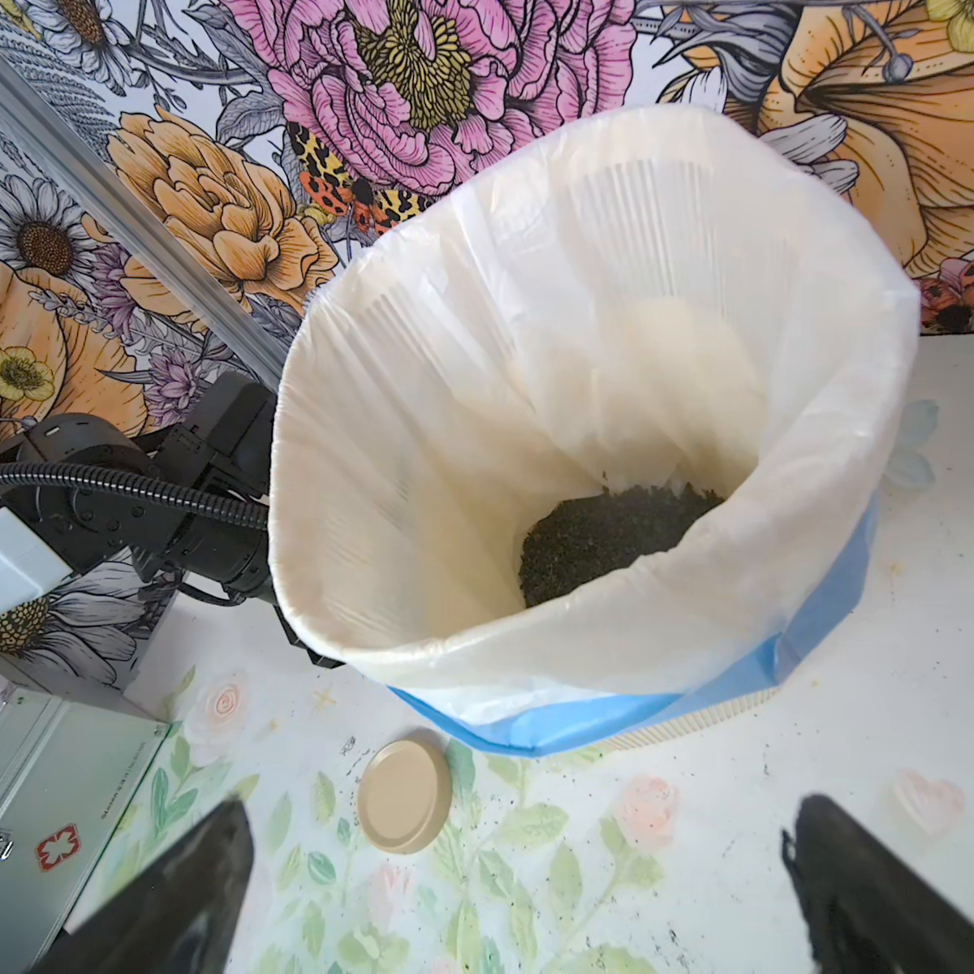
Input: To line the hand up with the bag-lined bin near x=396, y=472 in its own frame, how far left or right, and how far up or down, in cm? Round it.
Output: It's 8 centimeters to the left and 4 centimeters down in the gripper's frame.
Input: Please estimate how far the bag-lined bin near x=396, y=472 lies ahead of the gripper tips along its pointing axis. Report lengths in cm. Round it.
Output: Roughly 25 centimeters ahead of the tips.
